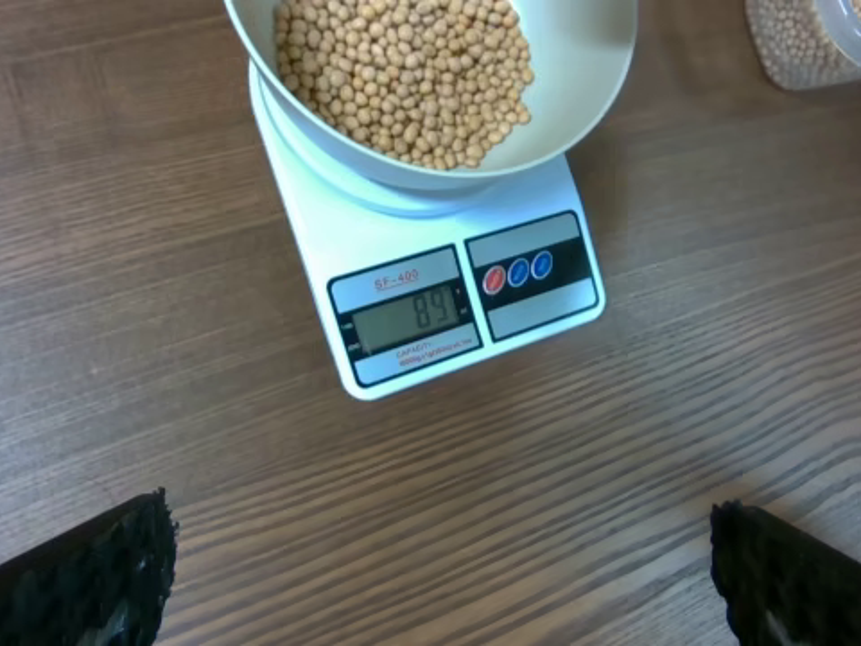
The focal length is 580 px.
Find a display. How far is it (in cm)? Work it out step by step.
Location: (406, 320)
Endpoints: (357, 335), (455, 303)
Size in the image = √((455 − 357)² + (335 − 303)²) = 103 px
Actual size ≈ 5.2 cm
Depth = focal length × actual size ÷ size in the image = 580 × 5.2 ÷ 103 = 29.3 cm
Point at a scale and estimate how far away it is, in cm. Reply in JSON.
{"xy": [452, 275], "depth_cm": 29.7}
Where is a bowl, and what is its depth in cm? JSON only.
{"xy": [582, 33], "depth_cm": 27.2}
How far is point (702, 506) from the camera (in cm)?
34.6
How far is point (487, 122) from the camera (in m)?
0.276
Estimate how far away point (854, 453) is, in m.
0.383
